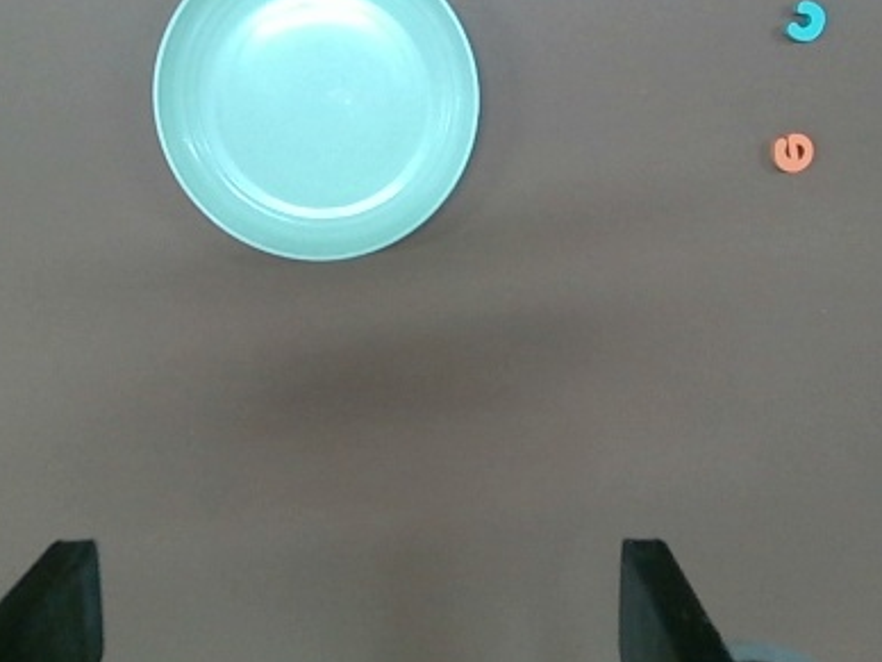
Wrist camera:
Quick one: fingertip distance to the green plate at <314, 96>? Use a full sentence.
The green plate at <314, 96> lies roughly 41.9 centimetres from the fingertips.
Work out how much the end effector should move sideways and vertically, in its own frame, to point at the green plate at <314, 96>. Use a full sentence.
Aligning the claw with the green plate at <314, 96> in the tool frame takes 5.5 centimetres to the left and 10.9 centimetres up.
